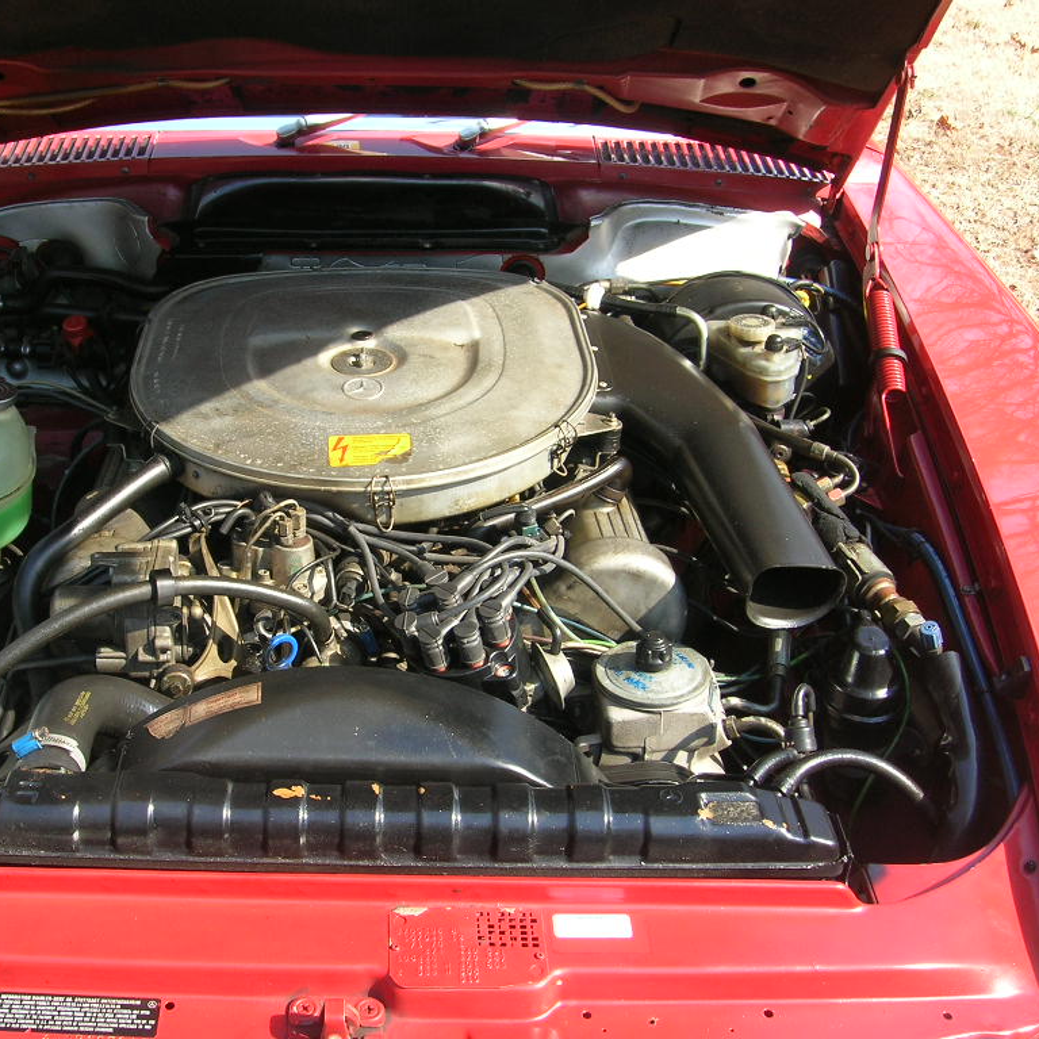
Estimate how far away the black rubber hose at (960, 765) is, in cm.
110.0
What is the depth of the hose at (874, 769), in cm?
100.2
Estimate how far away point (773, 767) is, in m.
1.00
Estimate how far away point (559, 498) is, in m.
1.28
